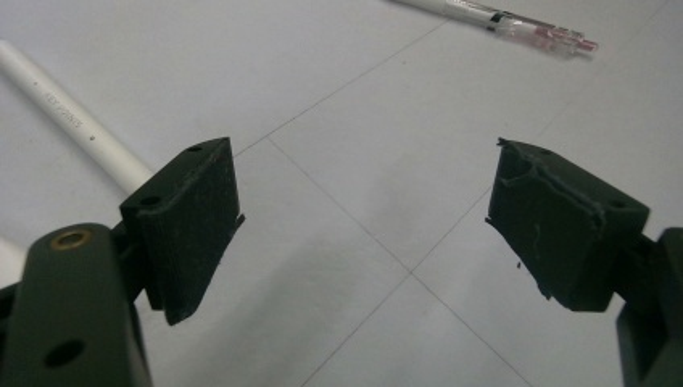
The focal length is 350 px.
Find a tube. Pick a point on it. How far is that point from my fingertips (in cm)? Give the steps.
Where the fingertips would meet: pixel (357, 178), depth: about 10.8 cm
Tube: pixel (71, 121), depth: about 15.3 cm
Forward = object depth - fingertip depth = 15.3 - 10.8 = 4.5 cm
Right of the fingertips: about -12.4 cm
Down from the fingertips: about -2.7 cm
Distance = sqrt(forward^2 + right^2 + down^2) = sqrt(4.5^2 + (-12.4)^2 + (-2.7)^2) = 13.5 cm
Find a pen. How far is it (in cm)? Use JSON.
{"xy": [517, 24], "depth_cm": 22.4}
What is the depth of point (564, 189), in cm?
7.7
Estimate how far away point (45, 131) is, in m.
0.162
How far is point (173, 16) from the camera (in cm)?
21.2
